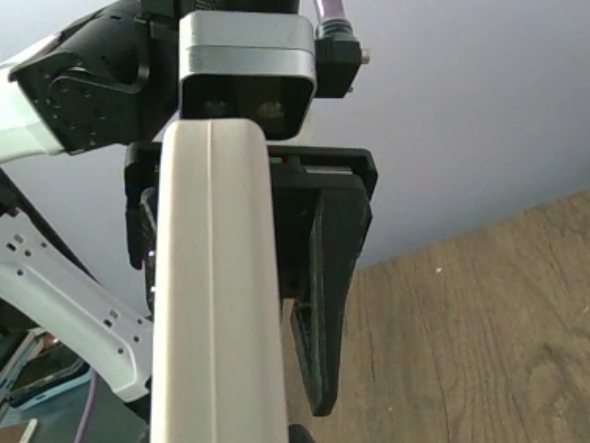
Query: camera to pixel (186, 0) distance pls
A: 98 millimeters
B: 462 millimeters
C: 276 millimeters
D: 164 millimeters
Result: C
Query: camera to pixel (72, 323) distance pls
A: 833 millimeters
B: 304 millimeters
C: 503 millimeters
D: 1380 millimeters
Result: C
Query: camera to pixel (431, 70) distance pls
A: 387 millimeters
B: 708 millimeters
Result: B
Query: camera to pixel (361, 348) distance pls
A: 172 millimeters
B: 340 millimeters
C: 669 millimeters
Result: C
